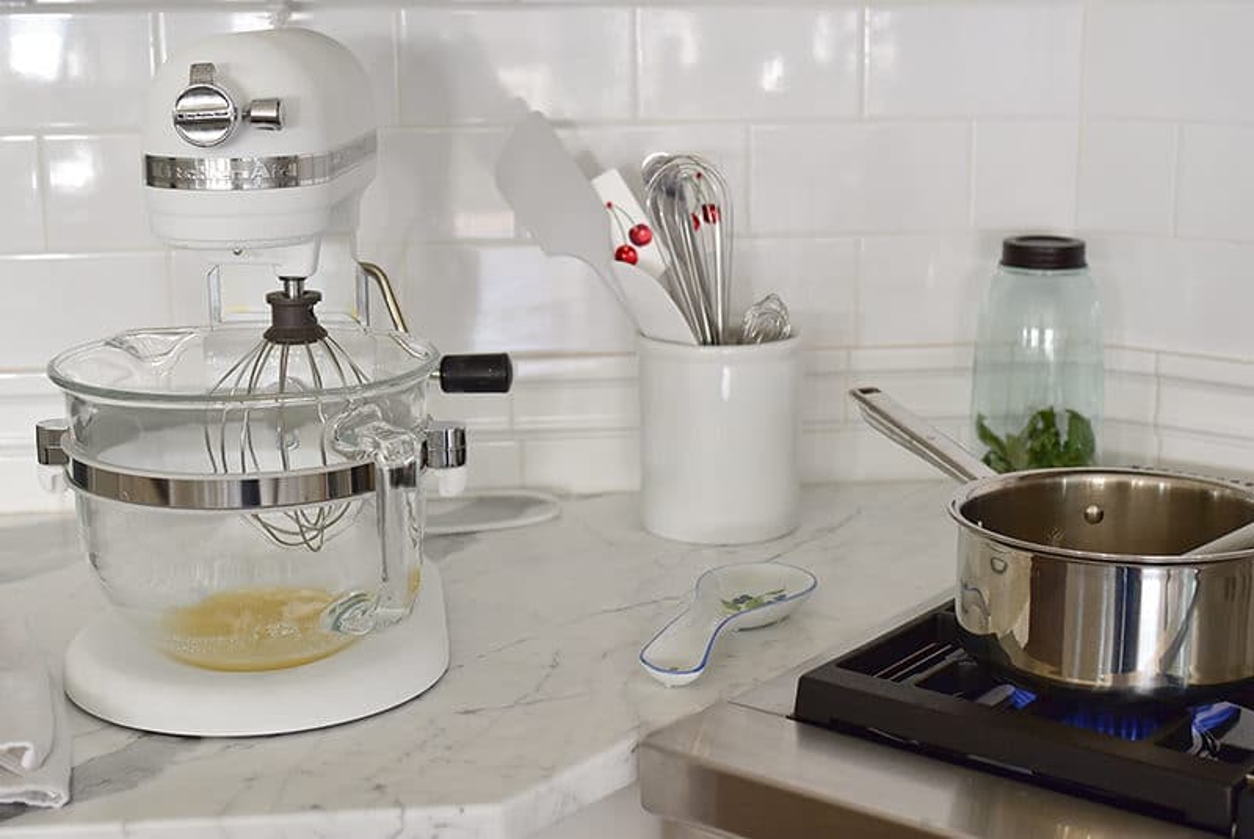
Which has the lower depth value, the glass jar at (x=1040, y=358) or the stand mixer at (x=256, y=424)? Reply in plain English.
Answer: Weighing the glass jar at (x=1040, y=358) against the stand mixer at (x=256, y=424) for camera distance, the nearer is the stand mixer.
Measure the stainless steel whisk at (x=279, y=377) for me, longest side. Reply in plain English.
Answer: Measured along its longest side, the stainless steel whisk at (x=279, y=377) is about 0.16 m.
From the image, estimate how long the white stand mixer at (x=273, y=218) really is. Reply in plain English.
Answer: Along its longest axis, the white stand mixer at (x=273, y=218) measures 0.43 m.
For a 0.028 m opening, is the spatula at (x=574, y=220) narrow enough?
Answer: no
